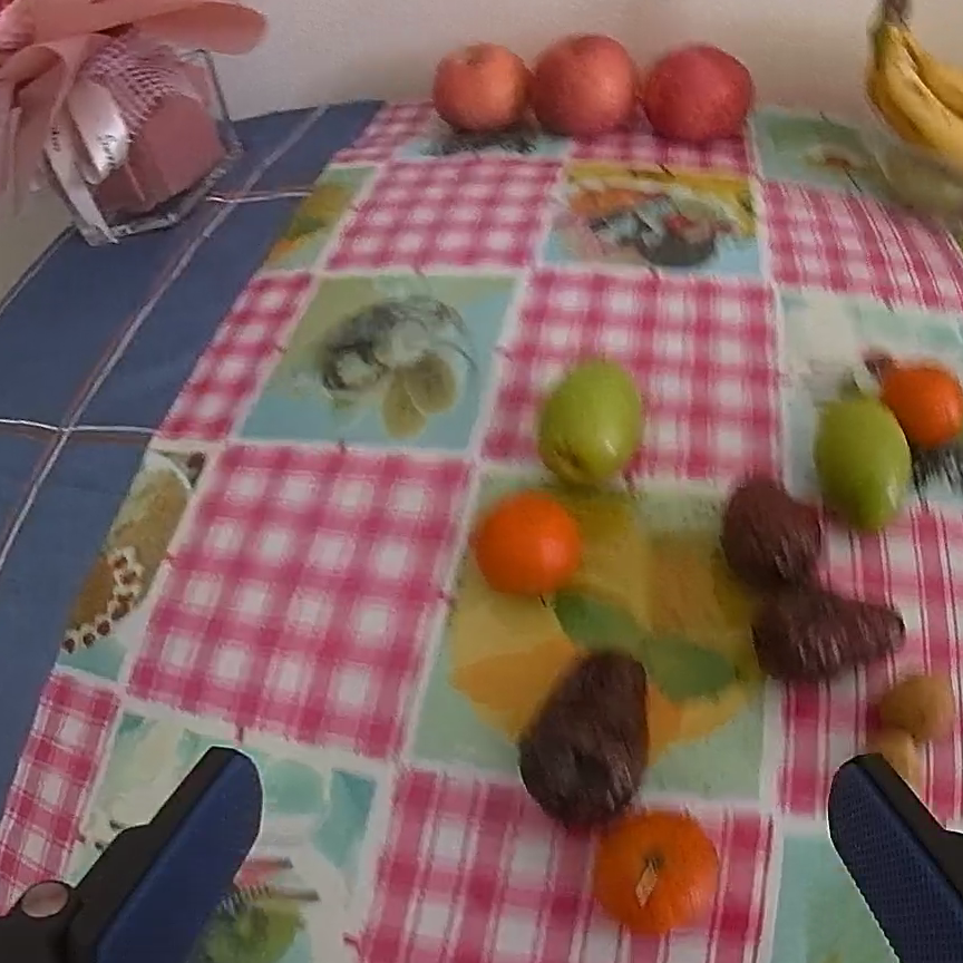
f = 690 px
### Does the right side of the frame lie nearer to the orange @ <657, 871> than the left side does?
Yes

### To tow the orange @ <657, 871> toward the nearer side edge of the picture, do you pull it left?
No

